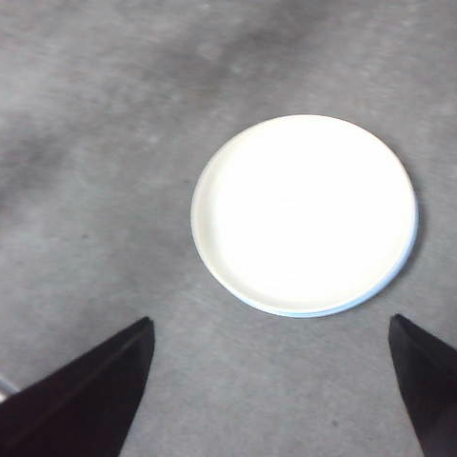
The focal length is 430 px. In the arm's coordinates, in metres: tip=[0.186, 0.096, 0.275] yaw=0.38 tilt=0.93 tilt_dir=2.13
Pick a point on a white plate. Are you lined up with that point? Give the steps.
White plate: pixel (304, 214)
Going straight down, the gripper lands at: (343, 429)
Error right in the picture ≈ -0.021 m
Error up in the picture ≈ 0.192 m
Picture right, in the arm's axes = (cos(yaw), sin(yaw)) = (cos(0.38), sin(0.38)) = (0.929, 0.371)
Picture up, in the arm's axes = (-sin(yaw), cos(yaw)) = (-0.371, 0.929)
Move = error right · picture right + error up · picture up = -0.021 · (0.929, 0.371) + 0.192 · (-0.371, 0.929) = (-0.091, 0.171) m
Target = tip + move = (0.186, 0.096) + (-0.091, 0.171) = (0.095, 0.267) m
Distance to move = √((-0.091)² + 0.171²) = 0.194 m
Lined up (within 0.02 m)? 0.194 ≥ 0.02, so no
